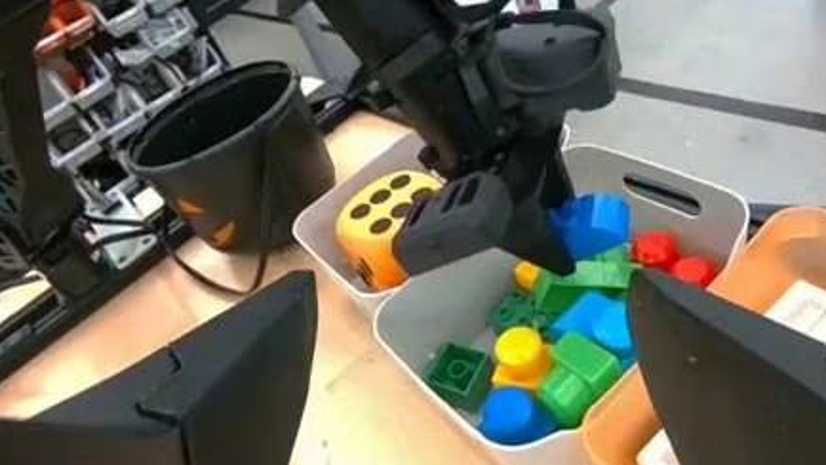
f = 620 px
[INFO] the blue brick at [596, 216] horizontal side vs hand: right
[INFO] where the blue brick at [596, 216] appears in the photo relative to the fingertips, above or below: above
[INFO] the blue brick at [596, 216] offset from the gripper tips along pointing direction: 21.9 centimetres
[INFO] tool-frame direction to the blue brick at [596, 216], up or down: down
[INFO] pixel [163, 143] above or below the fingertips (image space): above
